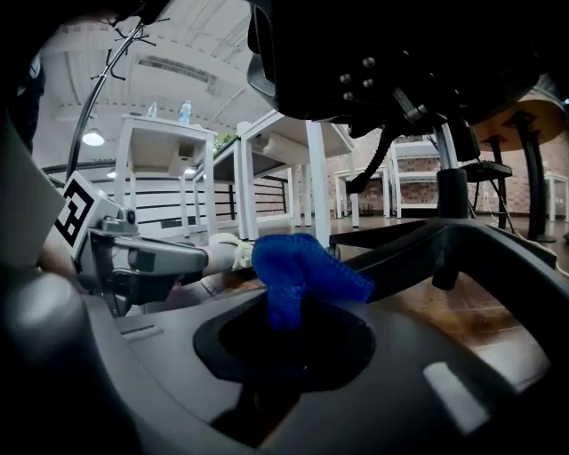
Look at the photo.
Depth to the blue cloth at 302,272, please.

roughly 9.9 cm

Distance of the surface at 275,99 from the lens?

roughly 16.6 cm

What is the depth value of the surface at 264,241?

roughly 10.5 cm

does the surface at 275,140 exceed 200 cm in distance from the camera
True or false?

false

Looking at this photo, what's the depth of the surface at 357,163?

roughly 231.1 cm

